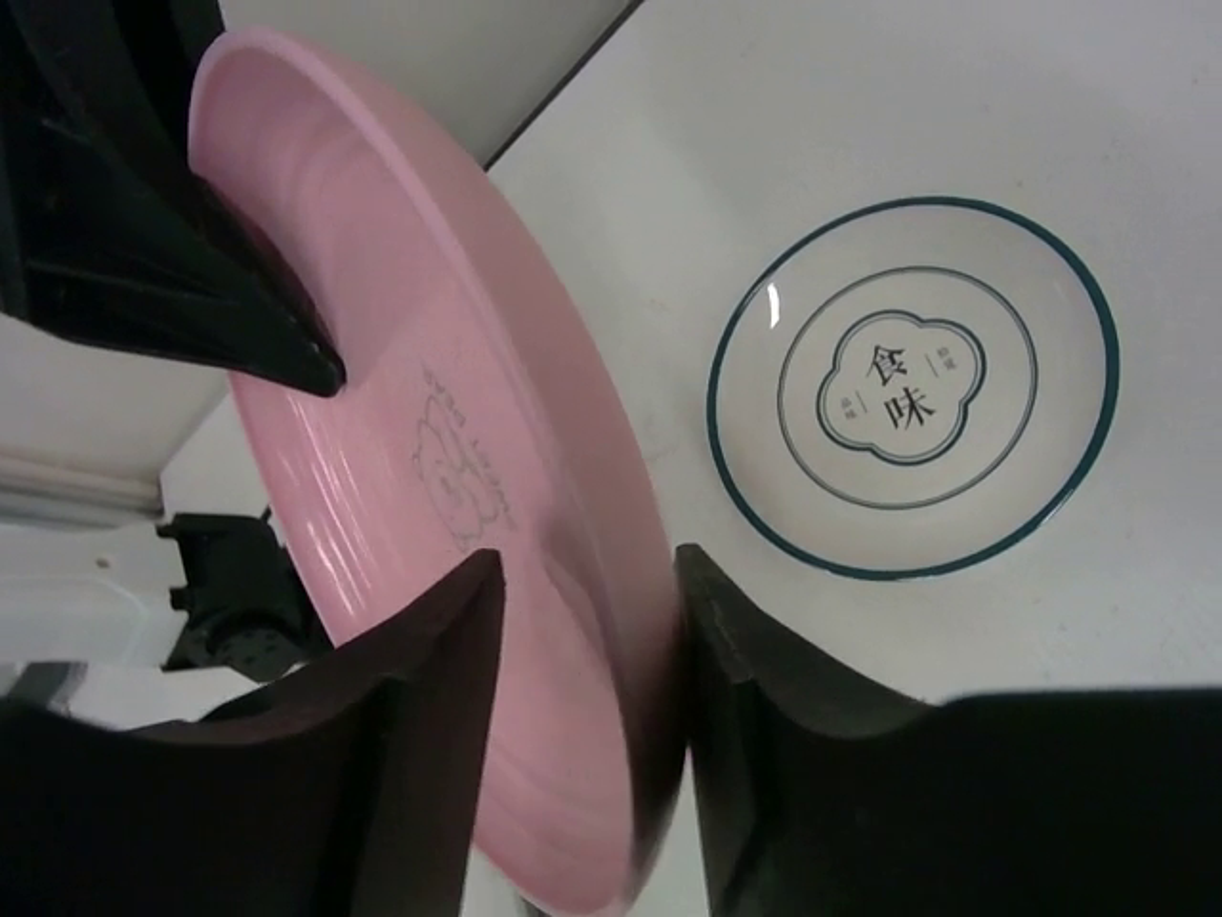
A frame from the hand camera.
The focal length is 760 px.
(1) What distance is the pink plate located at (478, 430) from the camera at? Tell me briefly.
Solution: Around 0.172m.
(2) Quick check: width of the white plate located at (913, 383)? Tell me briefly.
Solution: Close to 0.185m.
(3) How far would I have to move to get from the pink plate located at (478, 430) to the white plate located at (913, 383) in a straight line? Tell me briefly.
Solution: Close to 0.244m.
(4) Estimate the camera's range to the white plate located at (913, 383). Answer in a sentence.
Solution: It's roughly 0.346m from the lens.
